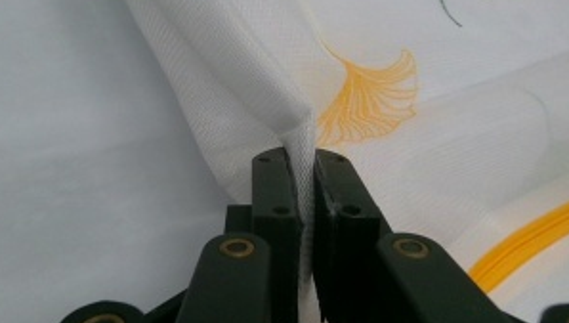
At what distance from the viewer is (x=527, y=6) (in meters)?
0.212

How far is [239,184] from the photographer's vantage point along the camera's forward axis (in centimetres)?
12.0

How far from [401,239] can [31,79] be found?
0.125 metres

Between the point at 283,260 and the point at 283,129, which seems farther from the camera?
the point at 283,129

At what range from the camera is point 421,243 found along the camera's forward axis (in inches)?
2.95

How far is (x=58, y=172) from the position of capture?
0.127m

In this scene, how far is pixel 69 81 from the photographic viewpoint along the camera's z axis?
0.135m

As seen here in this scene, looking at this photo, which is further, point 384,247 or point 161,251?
point 161,251

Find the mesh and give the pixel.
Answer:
(300, 144)

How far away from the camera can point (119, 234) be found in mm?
128

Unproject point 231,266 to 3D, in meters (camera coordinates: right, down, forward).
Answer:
(-0.009, 0.017, 0.066)

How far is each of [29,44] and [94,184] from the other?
5.2 centimetres

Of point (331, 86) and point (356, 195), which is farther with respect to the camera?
point (331, 86)

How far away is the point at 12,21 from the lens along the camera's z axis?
13.3 centimetres

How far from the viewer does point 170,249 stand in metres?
0.128

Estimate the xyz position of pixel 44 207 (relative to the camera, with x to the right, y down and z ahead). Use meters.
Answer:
(-0.074, 0.014, 0.123)

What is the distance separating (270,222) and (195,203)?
0.055 m
